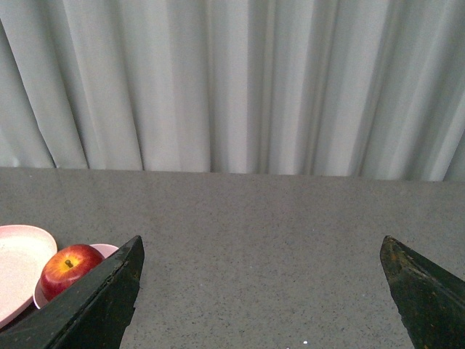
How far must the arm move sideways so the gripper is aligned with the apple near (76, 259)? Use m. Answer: Left: 0.205 m
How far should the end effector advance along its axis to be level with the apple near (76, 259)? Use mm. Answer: 184 mm
